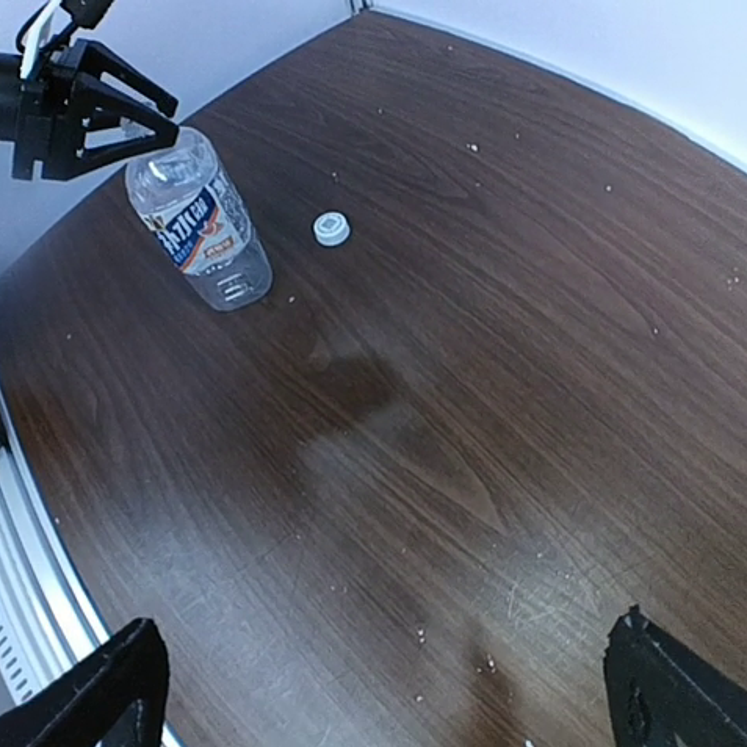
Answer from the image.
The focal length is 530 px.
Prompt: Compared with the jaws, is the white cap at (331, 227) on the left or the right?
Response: Left

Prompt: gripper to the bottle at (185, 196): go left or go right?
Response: Left

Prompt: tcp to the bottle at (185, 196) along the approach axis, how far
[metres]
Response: About 0.288 metres

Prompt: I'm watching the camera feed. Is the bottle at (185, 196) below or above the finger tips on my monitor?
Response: Above

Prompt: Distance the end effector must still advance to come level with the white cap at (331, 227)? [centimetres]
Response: About 41.3 centimetres

